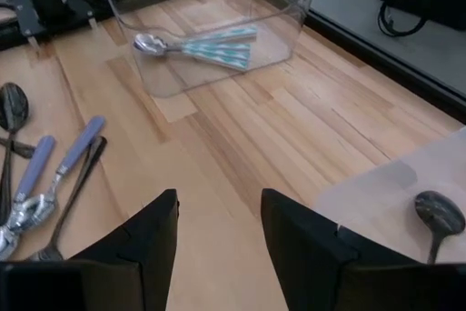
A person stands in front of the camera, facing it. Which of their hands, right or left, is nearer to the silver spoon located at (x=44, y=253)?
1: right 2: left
1: right
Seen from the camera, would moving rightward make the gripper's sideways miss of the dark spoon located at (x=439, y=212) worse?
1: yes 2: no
2: no
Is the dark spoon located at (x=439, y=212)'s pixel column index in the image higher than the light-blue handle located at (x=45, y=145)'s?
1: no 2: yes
2: yes
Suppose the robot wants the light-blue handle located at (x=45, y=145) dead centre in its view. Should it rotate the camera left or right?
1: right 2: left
2: left
